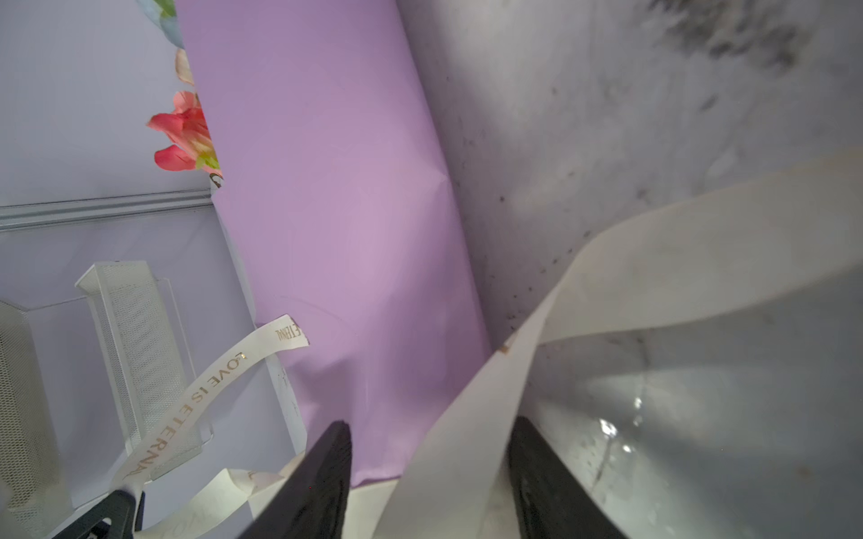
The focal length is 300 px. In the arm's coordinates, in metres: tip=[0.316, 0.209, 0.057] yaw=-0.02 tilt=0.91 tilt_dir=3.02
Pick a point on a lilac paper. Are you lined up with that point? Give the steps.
Lilac paper: pixel (334, 201)
Where the gripper would land if lowered vertically: (500, 377)
Gap right in the image ≈ -0.052 m
Gap up in the image ≈ 0.060 m
Image right, in the arm's axes = (cos(yaw), sin(yaw)) = (cos(-0.02), sin(-0.02)) = (1.000, -0.020)
Image up, in the arm's axes = (-sin(yaw), cos(yaw)) = (0.020, 1.000)
Move = gap right · image right + gap up · image up = -0.052 · (1.000, -0.020) + 0.060 · (0.020, 1.000) = (-0.051, 0.061) m
Goal = tip + move = (0.316, 0.209) + (-0.051, 0.061) = (0.265, 0.270) m
Length of the move = √((-0.051)² + 0.061²) = 0.080 m
Lined up (within 0.02 m)? 0.080 ≥ 0.02, so no
